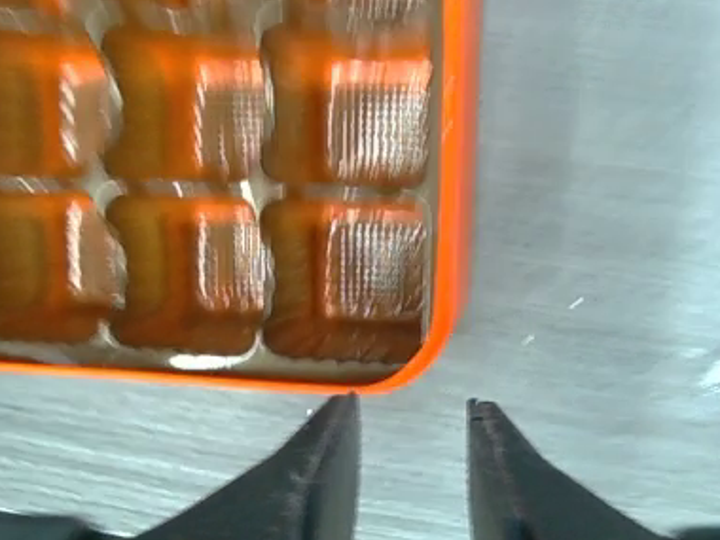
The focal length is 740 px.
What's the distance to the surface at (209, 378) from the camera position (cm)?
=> 24.0
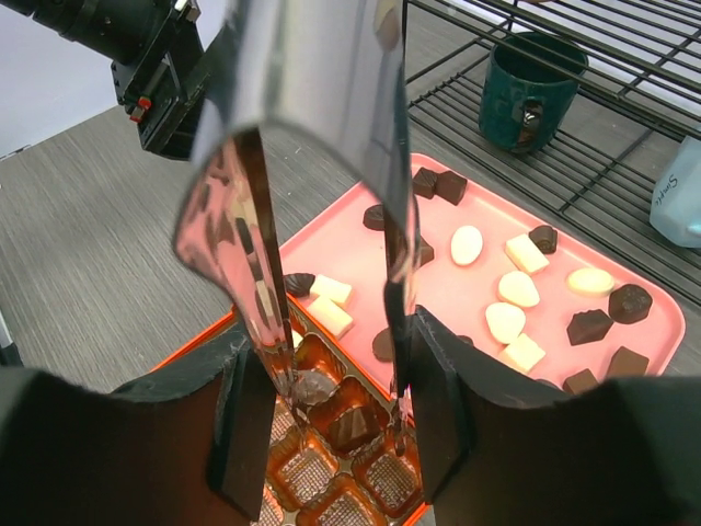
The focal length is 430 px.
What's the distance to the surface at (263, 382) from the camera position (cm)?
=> 11.2
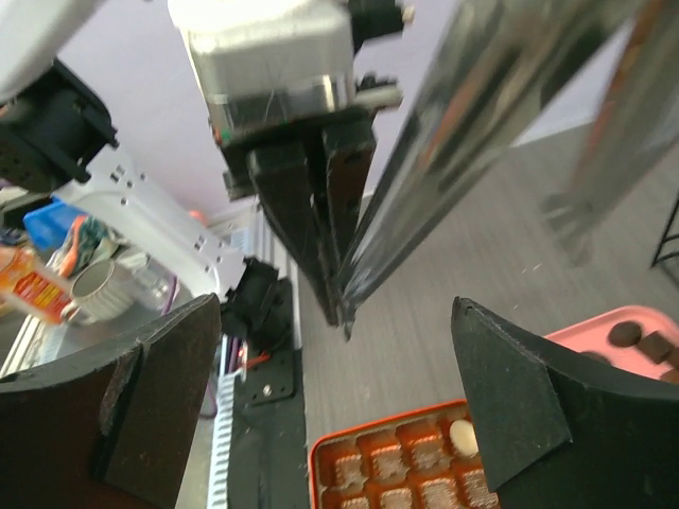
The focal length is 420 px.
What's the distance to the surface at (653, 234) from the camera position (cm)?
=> 51.4
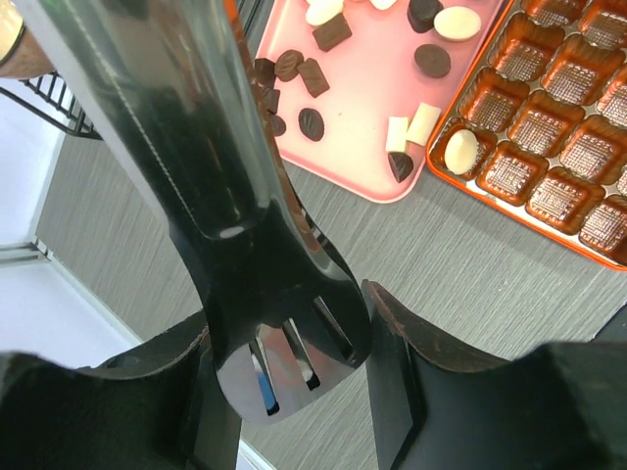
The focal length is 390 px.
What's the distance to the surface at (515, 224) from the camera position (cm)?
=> 34.8
